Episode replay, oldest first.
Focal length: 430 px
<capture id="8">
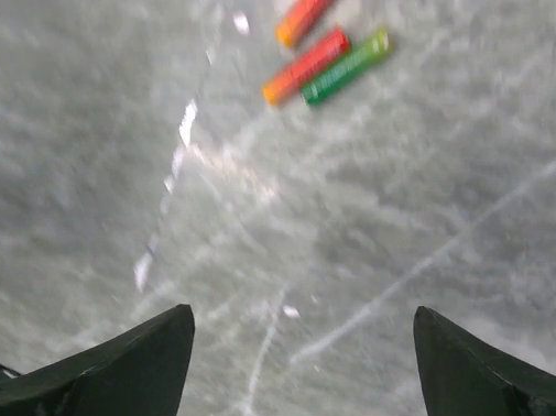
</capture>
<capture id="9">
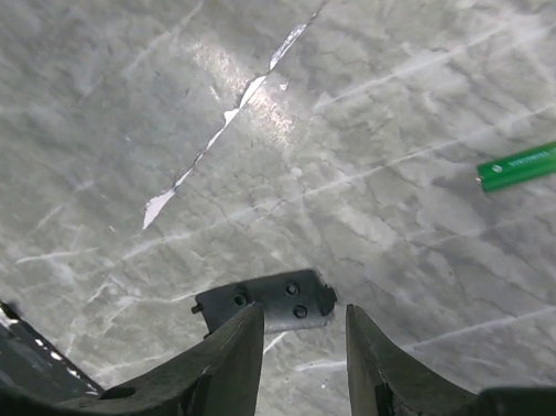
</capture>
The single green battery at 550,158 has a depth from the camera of fourteen centimetres.
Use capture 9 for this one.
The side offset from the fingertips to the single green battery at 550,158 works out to eight centimetres right.
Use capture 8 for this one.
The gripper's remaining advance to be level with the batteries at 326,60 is ten centimetres.
